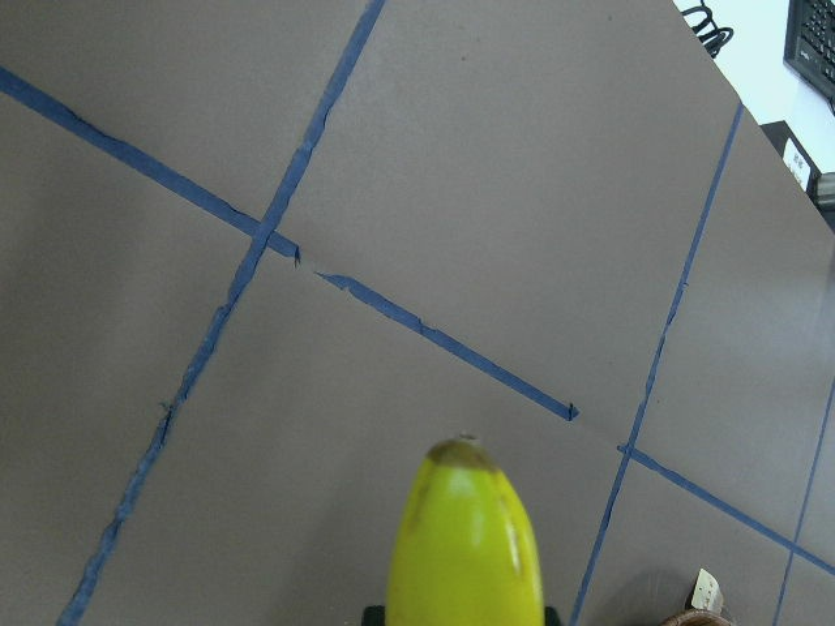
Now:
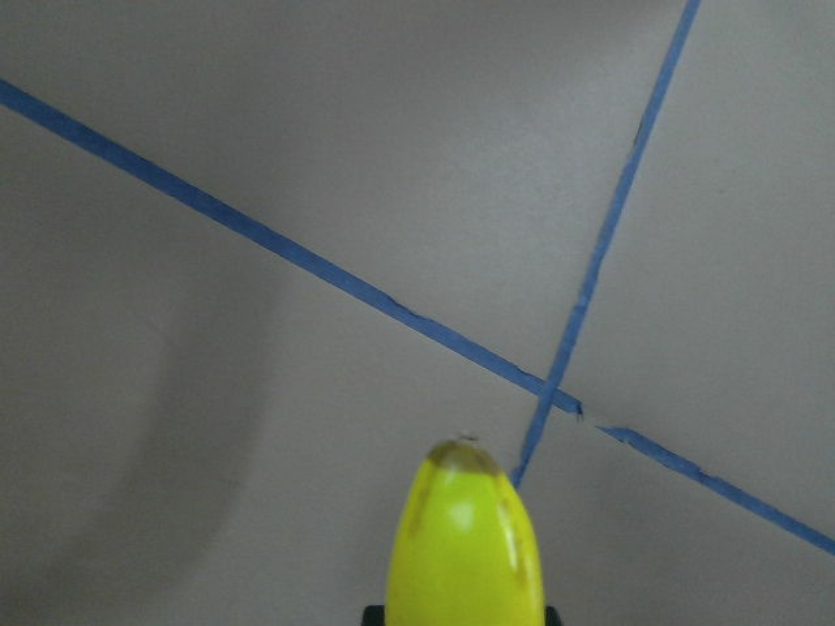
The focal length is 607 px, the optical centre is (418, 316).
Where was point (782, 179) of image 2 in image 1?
[521, 58]
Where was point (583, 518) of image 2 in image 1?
[297, 359]
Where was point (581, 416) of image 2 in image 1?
[298, 260]
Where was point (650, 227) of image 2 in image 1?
[384, 82]
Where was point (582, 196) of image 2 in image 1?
[311, 36]
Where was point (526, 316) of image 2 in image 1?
[241, 152]
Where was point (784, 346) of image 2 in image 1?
[510, 217]
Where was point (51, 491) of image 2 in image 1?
out of view
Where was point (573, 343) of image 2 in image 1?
[294, 187]
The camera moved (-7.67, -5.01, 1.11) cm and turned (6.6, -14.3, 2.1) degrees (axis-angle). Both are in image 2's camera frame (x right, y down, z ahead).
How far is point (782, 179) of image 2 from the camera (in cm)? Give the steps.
In image 1: (521, 58)
Lens distortion: small
Corrected for the turn = (521, 58) rotated by (-6.6, 14.3, -2.1) degrees = (670, 115)
Parallax in x = 670 - 782 = -112 px
Pixels from centre = 670 - 418 = 252 px
Depth = (focal length * move right - pixels from centre * move ahead) / parallax = (607 * (-7.67) - 252 * 1.11) / (-112) = (-4655.69 - 279.72) / (-112) = -4935.41 / (-112) = 44.1 cm
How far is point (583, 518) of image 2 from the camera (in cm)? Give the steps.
In image 1: (297, 359)
Lens distortion: small
Corrected for the turn = (297, 359) rotated by (-6.6, 14.3, -2.1) degrees = (453, 431)
Parallax in x = 453 - 583 = -130 px
Pixels from centre = 453 - 418 = 35 px
Depth = (focal length * move right - pixels from centre * move ahead) / parallax = (607 * (-7.67) - 35 * 1.11) / (-130) = (-4655.69 - 38.85) / (-130) = -4694.54 / (-130) = 36.1 cm
